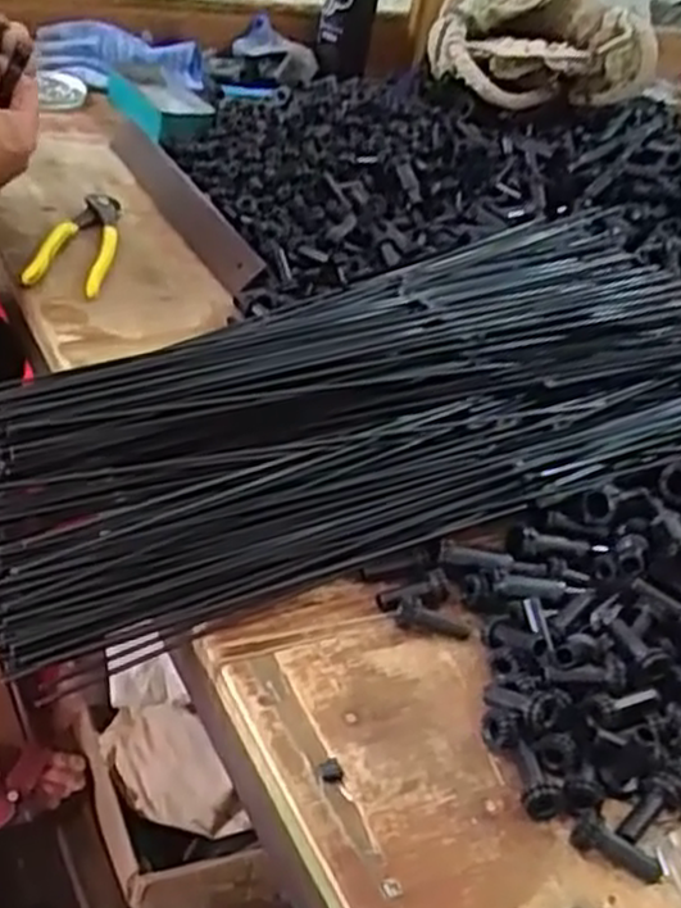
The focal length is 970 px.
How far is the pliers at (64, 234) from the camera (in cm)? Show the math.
Edge pixels: (21, 285), (118, 201)
True size across the line of sight: about 10.5 cm
Size in the image = sqrt((118 - 21)^2 + (285 - 201)^2) = 128 px
Depth = focal length * true size / size in the image = 970 * 10.5 / 128 = 79.6 cm
